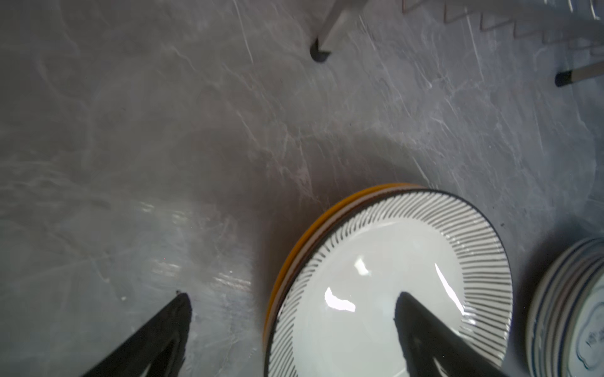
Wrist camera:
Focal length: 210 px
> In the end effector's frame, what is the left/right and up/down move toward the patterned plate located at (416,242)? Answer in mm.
108 mm to the right and 37 mm down
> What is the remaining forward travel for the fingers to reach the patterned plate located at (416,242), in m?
0.081 m
